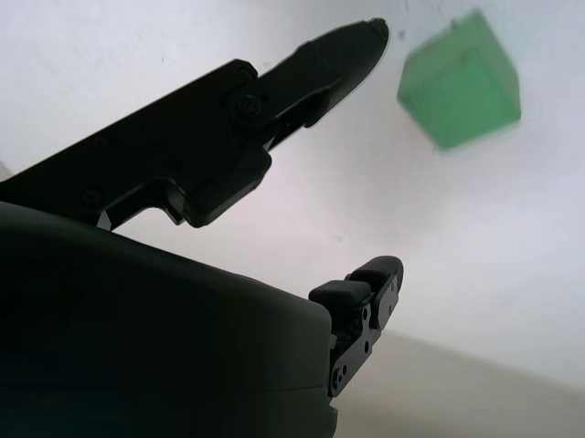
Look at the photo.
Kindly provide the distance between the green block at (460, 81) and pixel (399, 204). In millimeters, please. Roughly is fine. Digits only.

181

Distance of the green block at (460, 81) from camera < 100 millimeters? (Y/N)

N

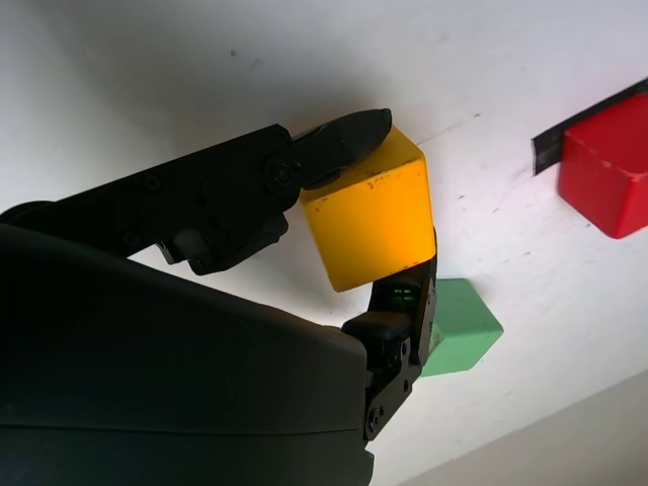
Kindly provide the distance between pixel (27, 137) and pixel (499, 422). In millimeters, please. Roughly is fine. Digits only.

624

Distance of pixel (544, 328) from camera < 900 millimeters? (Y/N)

Y

